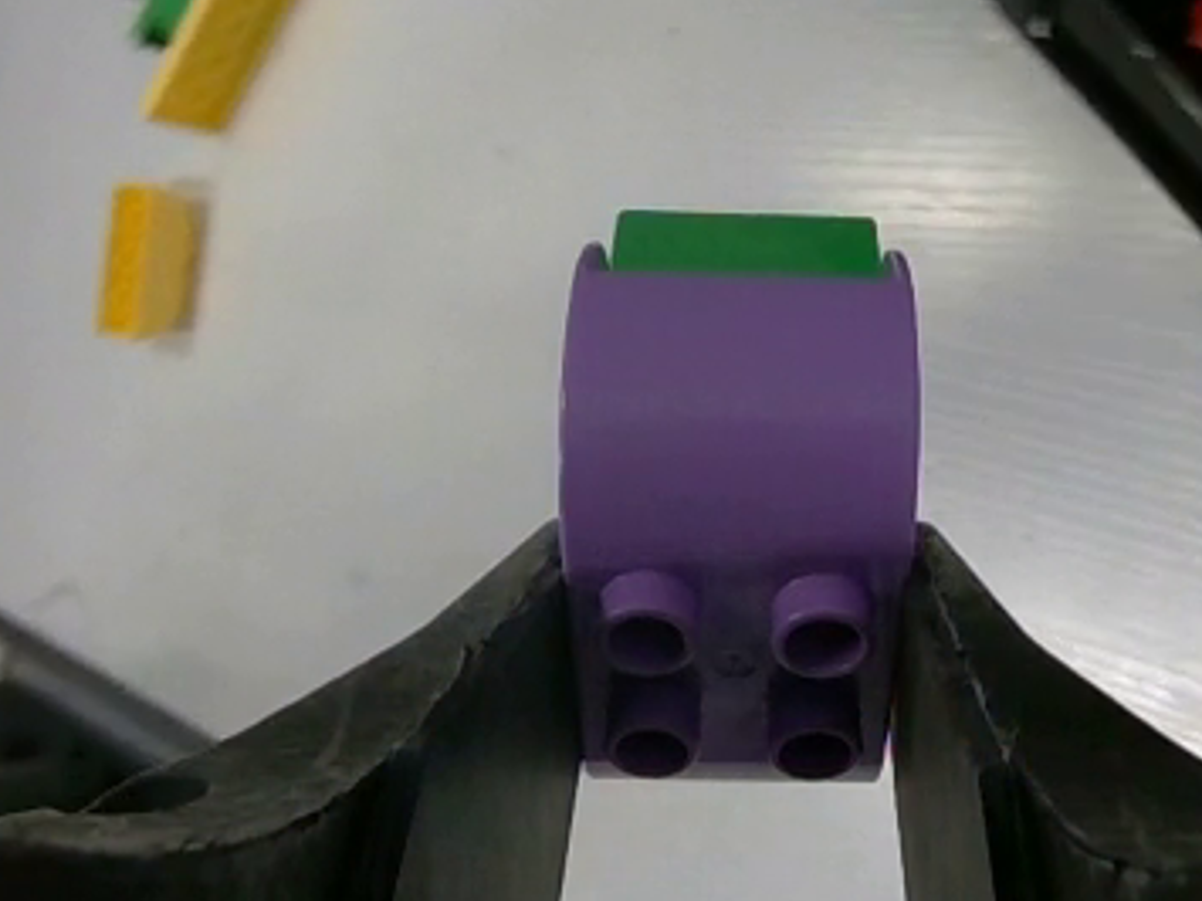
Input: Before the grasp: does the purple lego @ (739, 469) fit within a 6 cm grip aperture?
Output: Yes
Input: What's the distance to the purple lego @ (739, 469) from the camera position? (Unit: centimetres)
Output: 12.0 cm
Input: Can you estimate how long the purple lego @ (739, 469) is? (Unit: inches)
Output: 2.3 in
